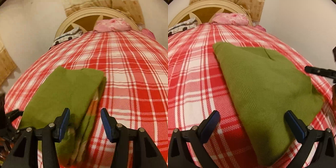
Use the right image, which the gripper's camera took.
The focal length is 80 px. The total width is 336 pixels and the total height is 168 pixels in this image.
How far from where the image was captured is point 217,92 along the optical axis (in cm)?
14.2

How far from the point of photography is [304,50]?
42.39 inches

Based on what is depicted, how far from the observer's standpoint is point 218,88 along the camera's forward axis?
14.9 centimetres

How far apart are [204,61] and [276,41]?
574 millimetres

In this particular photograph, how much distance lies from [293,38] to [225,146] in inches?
67.44

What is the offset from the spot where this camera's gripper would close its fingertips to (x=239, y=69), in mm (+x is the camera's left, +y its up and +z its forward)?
(20, 65, 1)

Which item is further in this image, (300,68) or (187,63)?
(300,68)

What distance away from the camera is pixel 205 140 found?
5.7cm

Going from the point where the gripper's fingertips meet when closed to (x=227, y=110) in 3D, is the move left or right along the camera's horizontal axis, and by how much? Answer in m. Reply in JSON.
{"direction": "left", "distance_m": 0.042}

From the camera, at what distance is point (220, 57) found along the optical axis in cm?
17.1

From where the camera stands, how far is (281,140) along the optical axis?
0.077 m

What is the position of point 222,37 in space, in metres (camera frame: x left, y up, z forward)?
(0.165, 0.262, 0.367)

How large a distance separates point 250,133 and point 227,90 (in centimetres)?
9.4

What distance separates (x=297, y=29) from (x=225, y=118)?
1673 millimetres

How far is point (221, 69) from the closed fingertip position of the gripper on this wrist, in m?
0.127

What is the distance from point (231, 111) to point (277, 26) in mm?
2034

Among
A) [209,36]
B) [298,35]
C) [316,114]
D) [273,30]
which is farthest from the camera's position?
[273,30]

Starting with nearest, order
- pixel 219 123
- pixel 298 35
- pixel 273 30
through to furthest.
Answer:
pixel 219 123, pixel 298 35, pixel 273 30

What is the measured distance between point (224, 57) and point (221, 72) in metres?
0.040

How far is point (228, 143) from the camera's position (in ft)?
0.285

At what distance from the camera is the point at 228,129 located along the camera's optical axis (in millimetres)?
103

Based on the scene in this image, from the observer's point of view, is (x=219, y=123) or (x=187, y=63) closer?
(x=219, y=123)

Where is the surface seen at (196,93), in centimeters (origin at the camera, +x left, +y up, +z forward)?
(11.0, -1.8, 12.7)

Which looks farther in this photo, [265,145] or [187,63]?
[187,63]

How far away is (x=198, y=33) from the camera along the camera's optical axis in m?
0.421

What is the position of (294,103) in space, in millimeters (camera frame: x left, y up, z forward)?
(-80, -36, 130)

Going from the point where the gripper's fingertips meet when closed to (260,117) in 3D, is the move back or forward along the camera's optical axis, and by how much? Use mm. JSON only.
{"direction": "back", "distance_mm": 39}
